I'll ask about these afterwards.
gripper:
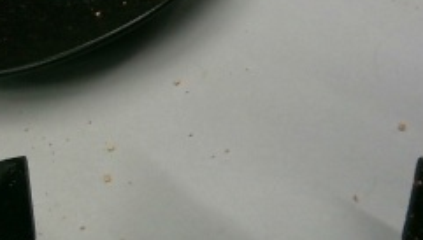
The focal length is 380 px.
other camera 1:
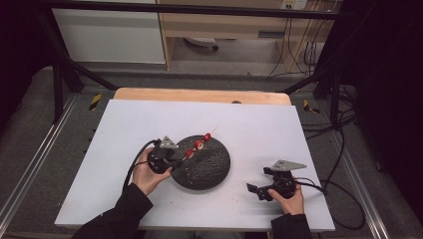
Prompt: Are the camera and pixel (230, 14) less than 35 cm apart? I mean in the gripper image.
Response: Yes

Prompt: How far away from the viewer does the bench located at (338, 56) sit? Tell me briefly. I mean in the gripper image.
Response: 15.5 cm, roughly.

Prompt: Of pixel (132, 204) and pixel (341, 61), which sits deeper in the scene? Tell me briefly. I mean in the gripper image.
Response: Farther: pixel (341, 61)

